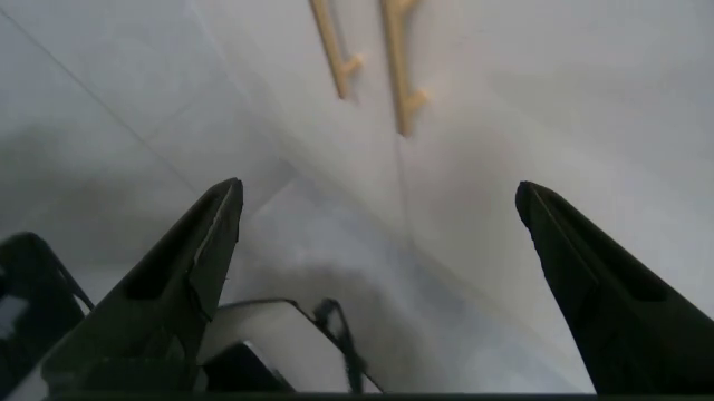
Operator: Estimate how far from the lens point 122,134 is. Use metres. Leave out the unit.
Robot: 0.634
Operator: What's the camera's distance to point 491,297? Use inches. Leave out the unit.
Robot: 25.0
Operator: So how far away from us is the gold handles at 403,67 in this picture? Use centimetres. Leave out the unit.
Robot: 28.7
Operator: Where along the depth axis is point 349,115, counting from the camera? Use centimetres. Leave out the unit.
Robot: 46.8
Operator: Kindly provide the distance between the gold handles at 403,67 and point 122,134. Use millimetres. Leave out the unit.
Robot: 566
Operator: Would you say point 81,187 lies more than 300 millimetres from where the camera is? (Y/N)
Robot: Y
